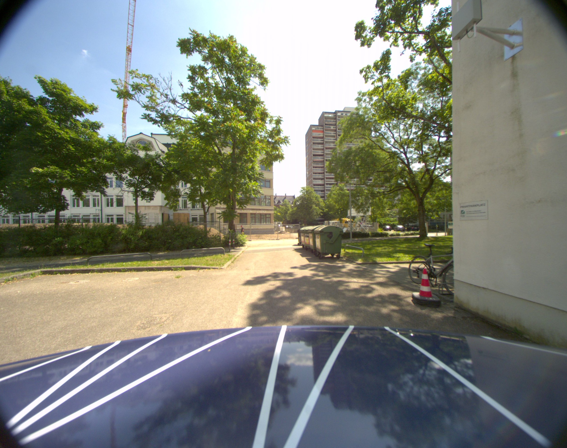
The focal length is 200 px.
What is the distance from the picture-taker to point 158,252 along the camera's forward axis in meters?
12.2

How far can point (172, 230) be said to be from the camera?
1300cm

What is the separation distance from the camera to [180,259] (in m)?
8.88

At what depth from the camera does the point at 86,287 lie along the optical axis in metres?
5.46

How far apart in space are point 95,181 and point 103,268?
7.13 m

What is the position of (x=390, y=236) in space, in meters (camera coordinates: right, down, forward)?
(12.86, 1.23, 24.27)

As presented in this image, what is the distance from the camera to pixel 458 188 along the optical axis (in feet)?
10.7

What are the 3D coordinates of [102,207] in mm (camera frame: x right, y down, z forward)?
(-38992, -4082, 42521)

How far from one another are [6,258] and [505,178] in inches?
719

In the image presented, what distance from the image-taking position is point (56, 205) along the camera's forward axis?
10391 millimetres

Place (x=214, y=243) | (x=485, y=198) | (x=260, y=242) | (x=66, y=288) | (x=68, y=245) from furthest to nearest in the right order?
(x=260, y=242), (x=214, y=243), (x=68, y=245), (x=66, y=288), (x=485, y=198)

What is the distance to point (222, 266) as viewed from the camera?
7.60 m

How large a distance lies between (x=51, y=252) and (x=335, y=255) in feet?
48.2

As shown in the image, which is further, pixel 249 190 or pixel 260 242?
pixel 260 242

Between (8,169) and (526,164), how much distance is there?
19.2m

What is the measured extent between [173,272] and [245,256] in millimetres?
4421

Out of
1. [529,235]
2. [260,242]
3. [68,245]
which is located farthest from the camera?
[260,242]

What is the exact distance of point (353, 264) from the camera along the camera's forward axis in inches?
310

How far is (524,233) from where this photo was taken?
96.4 inches

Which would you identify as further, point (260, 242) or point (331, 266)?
point (260, 242)

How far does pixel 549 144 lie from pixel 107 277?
9936mm

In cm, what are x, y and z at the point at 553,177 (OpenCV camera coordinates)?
(295, -53, 218)

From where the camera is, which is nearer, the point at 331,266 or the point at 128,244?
the point at 331,266
